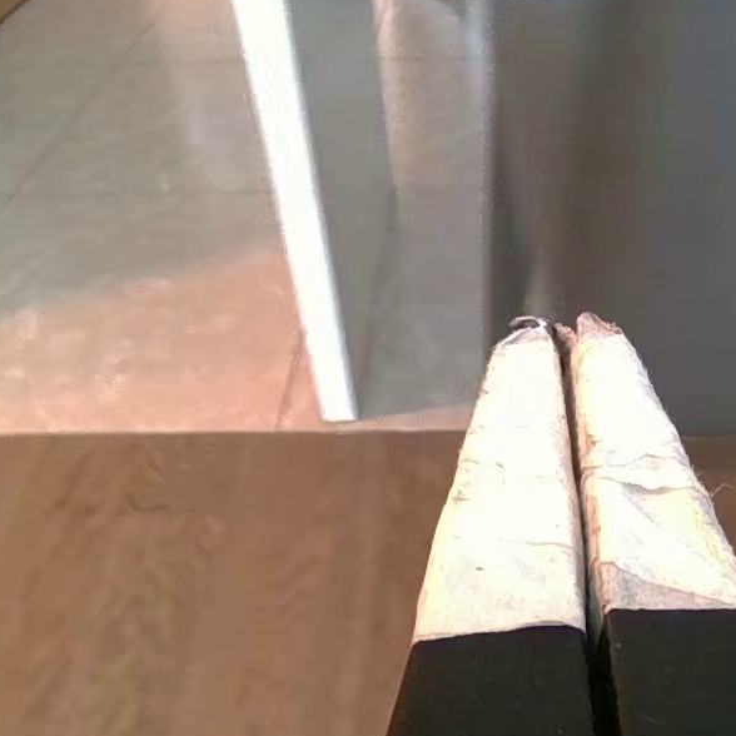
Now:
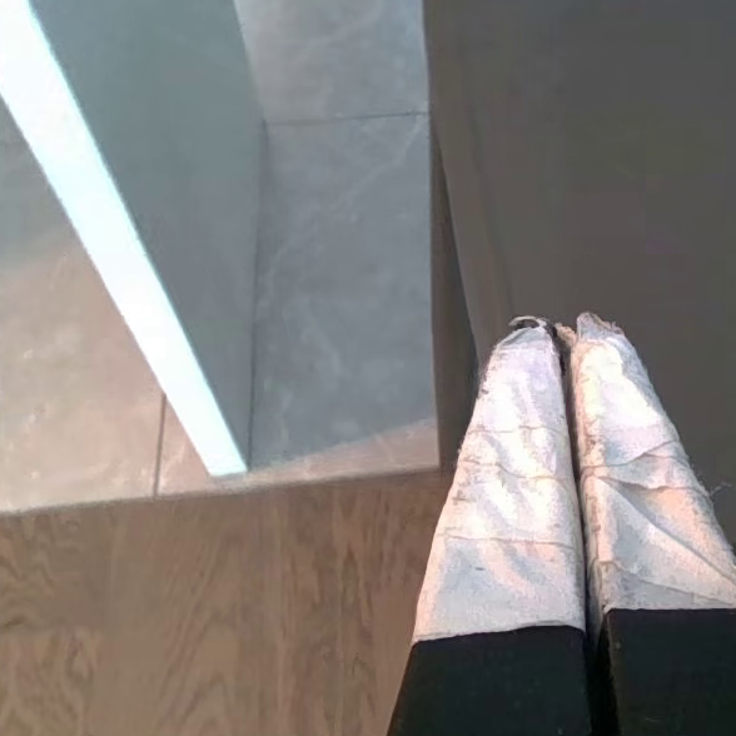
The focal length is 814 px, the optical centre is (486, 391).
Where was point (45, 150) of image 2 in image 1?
[263, 94]
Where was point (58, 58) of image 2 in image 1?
[285, 25]
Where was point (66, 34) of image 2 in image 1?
[291, 15]
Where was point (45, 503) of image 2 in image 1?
[193, 429]
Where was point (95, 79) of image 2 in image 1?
[301, 53]
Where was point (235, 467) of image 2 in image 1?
[347, 416]
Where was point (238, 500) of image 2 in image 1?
[344, 439]
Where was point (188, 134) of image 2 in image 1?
[345, 142]
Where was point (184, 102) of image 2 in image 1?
[345, 118]
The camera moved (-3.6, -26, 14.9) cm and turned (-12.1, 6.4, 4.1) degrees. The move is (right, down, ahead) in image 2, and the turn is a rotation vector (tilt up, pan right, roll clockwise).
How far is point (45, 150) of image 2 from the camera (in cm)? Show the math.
Same point in image 1: (263, 94)
Lens distortion: small
With the camera's turn undone = (263, 94) rotated by (12.1, -6.4, -4.1) degrees = (99, -115)
Parallax in y = -115 - 150 = -265 px
Pixels from centre = -115 - 391 = -506 px
Depth = (focal length * move down - pixels from centre * move ahead) / parallax = (814 * (-26) - (-506) * 14.9) / (-265) = (-21164 - (-7539.4)) / (-265) = -13624.6 / (-265) = 51.4 cm
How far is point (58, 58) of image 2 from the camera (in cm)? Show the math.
Same point in image 1: (285, 25)
Lens distortion: small
With the camera's turn undone = (285, 25) rotated by (12.1, -6.4, -4.1) degrees = (113, -205)
Parallax in y = -205 - 58 = -263 px
Pixels from centre = -205 - 391 = -596 px
Depth = (focal length * move down - pixels from centre * move ahead) / parallax = (814 * (-26) - (-596) * 14.9) / (-263) = (-21164 - (-8880.4)) / (-263) = -12283.6 / (-263) = 46.7 cm
